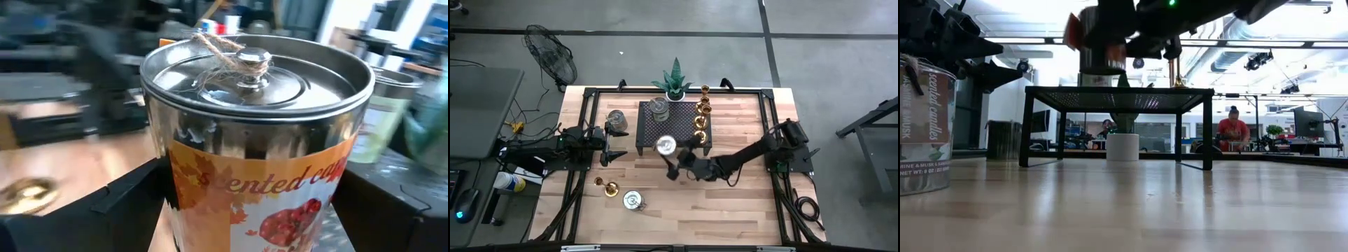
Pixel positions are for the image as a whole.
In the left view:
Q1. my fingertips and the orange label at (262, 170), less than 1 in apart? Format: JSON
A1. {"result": false}

